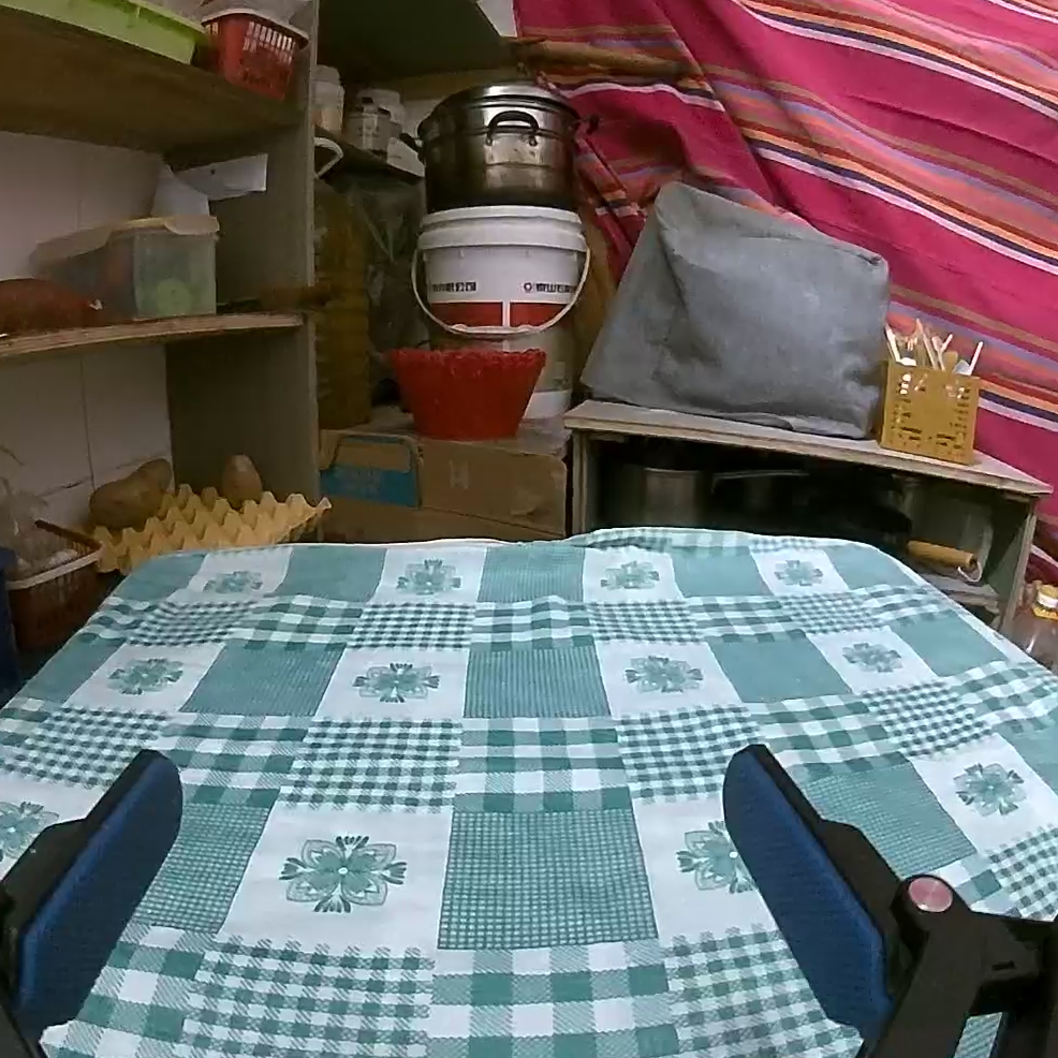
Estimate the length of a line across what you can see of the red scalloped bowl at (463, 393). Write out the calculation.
Actual size: about 18.3 cm
Opposite edges: (401, 394), (530, 394)
Size in pixels = 530 - 401 = 129 px
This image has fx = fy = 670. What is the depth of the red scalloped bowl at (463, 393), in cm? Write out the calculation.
Depth = focal length * actual size / size in pixels = 670 * 18.3 / 129 = 95.0 cm
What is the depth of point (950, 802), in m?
0.240
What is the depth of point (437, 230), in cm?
102.2
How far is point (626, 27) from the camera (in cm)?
94.9
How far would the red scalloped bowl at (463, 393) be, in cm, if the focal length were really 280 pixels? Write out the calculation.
Depth = focal length * actual size / size in pixels = 280 * 18.3 / 129 = 39.7 cm
